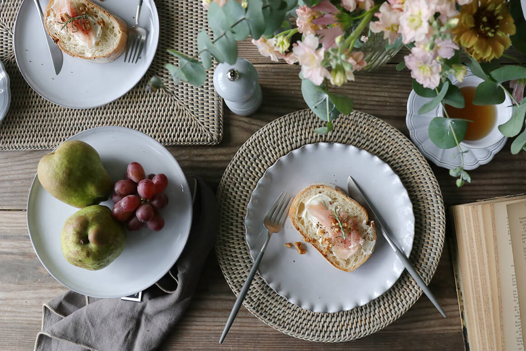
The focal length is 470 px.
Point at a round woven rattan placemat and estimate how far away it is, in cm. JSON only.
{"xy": [289, 141], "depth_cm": 64.9}
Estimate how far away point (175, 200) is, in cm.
62.2
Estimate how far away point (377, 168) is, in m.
0.64
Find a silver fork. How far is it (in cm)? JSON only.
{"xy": [272, 228], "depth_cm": 63.6}
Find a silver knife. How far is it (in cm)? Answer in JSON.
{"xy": [382, 227], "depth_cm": 62.5}
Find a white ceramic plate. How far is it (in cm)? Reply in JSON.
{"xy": [139, 243], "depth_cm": 62.4}
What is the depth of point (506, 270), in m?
0.60
